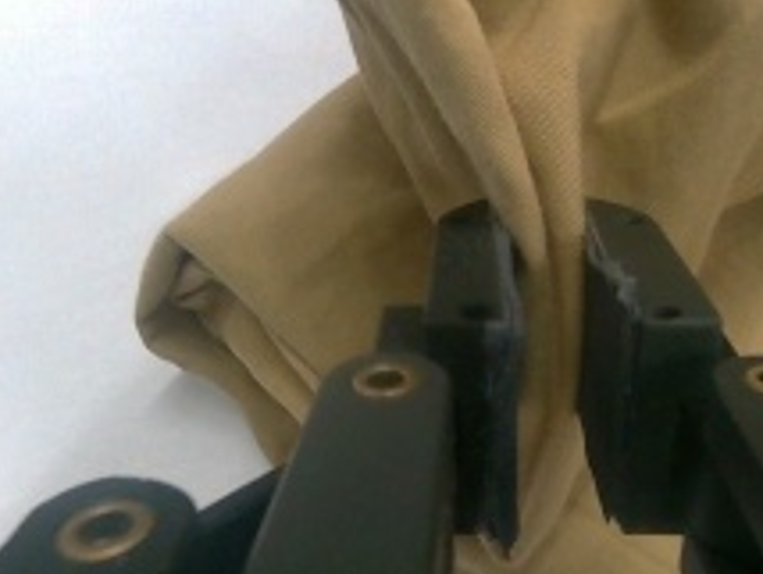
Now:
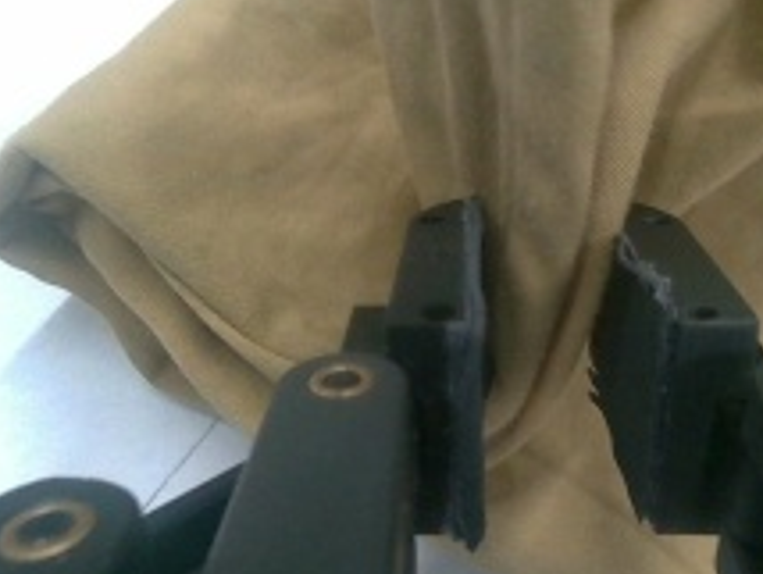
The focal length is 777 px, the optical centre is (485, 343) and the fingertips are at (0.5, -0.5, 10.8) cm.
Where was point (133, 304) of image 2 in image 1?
[273, 392]
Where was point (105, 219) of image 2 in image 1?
[238, 302]
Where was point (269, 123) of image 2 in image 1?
[383, 209]
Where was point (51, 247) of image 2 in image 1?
[196, 341]
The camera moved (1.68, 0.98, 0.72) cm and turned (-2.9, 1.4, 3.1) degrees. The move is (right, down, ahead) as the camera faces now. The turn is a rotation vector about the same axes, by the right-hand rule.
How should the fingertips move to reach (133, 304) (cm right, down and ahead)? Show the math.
In image 1: (273, 392)
Lens distortion: small
Without the rotation = (273, 392) rotated by (2.9, -1.4, -3.1) degrees = (255, 365)
Parallax in x = 255 - 133 = 122 px
Pixels from centre = 255 - 485 = -230 px
Depth = (focal length · move right - pixels from centre · move ahead) / parallax = (777 · 1.68 - (-230) · 0.72) / 122 = (1305.36 - (-165.6)) / 122 = 1470.96 / 122 = 12.1 cm
Right of the camera = (x - centre x) · depth / focal length = (133 - 485) · 12.1 / 777 = -5.5 cm
Down from the camera = (y - centre y) · depth / focal length = (304 - 343) · 12.1 / 777 = -0.6 cm
From the fingertips = (right, down, depth) - fingertips = (-5.5, -0.6, 12.1) - (0.5, -0.5, 10.8) = (-6.0, -0.1, 1.3) cm
If I closed now, would that point be between the fingertips? no
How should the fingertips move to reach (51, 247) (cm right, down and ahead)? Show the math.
In image 1: (196, 341)
Lens distortion: small
Without the rotation = (196, 341) rotated by (2.9, -1.4, -3.1) degrees = (173, 318)
Parallax in x = 173 - 51 = 122 px
Pixels from centre = 173 - 485 = -312 px
Depth = (focal length · move right - pixels from centre · move ahead) / parallax = (777 · 1.68 - (-312) · 0.72) / 122 = (1305.36 - (-224.64)) / 122 = 1530 / 122 = 12.5 cm
Right of the camera = (x - centre x) · depth / focal length = (51 - 485) · 12.5 / 777 = -7.0 cm
Down from the camera = (y - centre y) · depth / focal length = (247 - 343) · 12.5 / 777 = -1.5 cm
From the fingertips = (right, down, depth) - fingertips = (-7.0, -1.5, 12.5) - (0.5, -0.5, 10.8) = (-7.5, -1.0, 1.7) cm
If I closed now, would that point be between the fingertips? no
